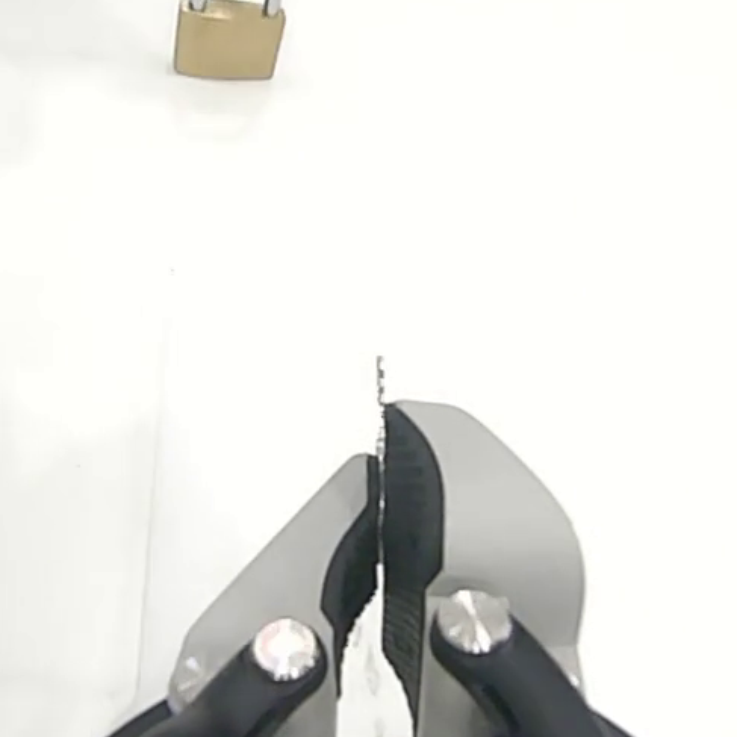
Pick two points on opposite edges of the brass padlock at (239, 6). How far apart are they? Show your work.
Physical size ≈ 4.2 cm
Edge pixels: (184, 1), (284, 11)
Apparent size = √((284 − 184)² + (11 − 1)²) = 100 px
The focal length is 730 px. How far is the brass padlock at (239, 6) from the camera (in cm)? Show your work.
Depth = focal length × physical size / apparent size = 730 × 4.2 / 100 = 30.7 cm
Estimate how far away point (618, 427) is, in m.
0.308
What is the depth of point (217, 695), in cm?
8.1
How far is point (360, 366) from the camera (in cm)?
28.6
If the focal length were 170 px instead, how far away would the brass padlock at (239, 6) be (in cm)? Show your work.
Depth = focal length × physical size / apparent size = 170 × 4.2 / 100 = 7.1 cm
